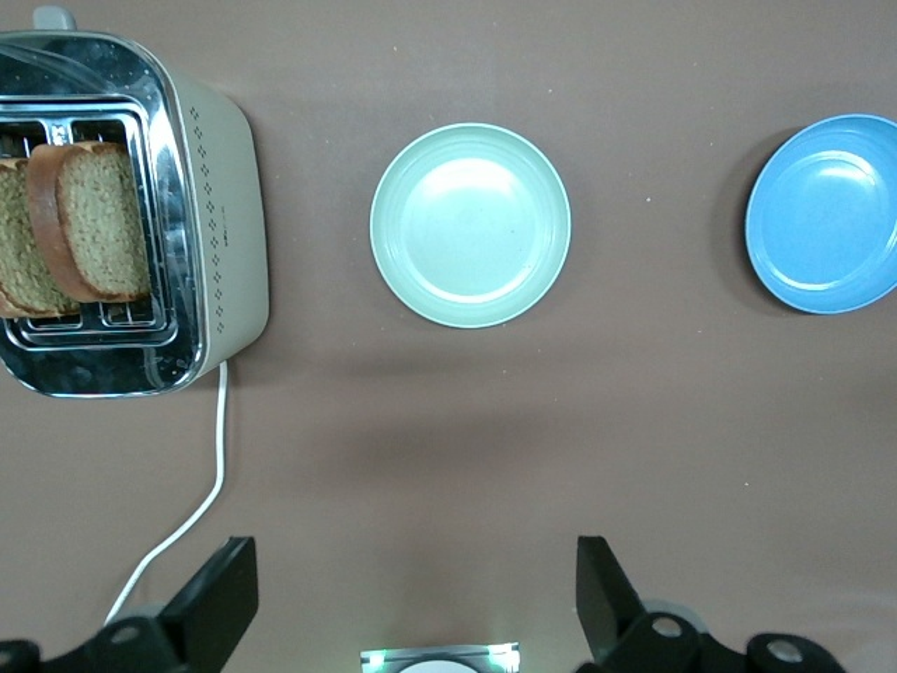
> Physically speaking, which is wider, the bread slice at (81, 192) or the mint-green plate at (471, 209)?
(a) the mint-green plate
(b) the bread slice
(a)
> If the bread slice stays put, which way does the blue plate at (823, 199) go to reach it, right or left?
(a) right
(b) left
(b)
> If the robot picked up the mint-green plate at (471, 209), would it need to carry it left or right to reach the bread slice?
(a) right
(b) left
(b)
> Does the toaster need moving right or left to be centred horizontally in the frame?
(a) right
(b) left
(a)
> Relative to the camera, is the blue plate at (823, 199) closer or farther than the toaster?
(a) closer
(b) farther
(b)
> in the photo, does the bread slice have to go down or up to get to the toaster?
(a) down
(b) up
(b)
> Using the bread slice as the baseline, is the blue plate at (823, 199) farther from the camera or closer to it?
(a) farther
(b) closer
(a)
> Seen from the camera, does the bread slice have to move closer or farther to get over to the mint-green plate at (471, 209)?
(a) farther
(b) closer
(a)
